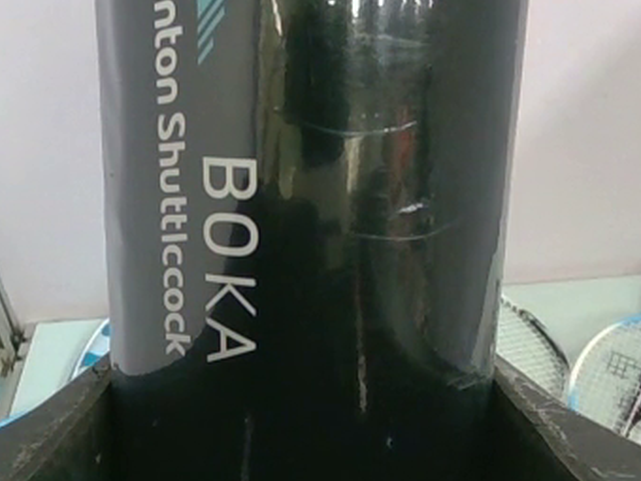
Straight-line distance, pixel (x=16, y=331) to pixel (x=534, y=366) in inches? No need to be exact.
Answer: 22 in
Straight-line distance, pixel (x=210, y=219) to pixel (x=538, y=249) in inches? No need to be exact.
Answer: 31 in
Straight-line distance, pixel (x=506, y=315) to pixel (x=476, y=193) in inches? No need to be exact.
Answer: 29 in
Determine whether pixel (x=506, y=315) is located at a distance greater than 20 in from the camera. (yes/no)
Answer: yes
